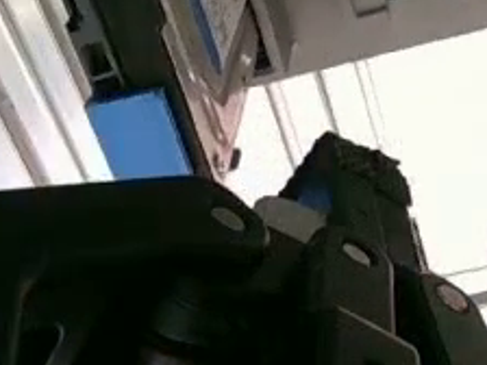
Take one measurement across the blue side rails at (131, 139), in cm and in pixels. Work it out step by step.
Real size ≈ 2.0 cm
Edge pixels: (103, 149), (178, 124)
Size in pixels = sqrt((178 - 103)^2 + (149 - 124)^2) = 79 px
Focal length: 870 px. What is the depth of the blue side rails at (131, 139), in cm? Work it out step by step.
Depth = focal length * real size / size in pixels = 870 * 2.0 / 79 = 22.0 cm
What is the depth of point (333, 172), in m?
0.159
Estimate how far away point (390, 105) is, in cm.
37.6
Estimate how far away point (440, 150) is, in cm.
38.8
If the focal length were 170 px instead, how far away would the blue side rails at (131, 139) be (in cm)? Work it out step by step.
Depth = focal length * real size / size in pixels = 170 * 2.0 / 79 = 4.3 cm
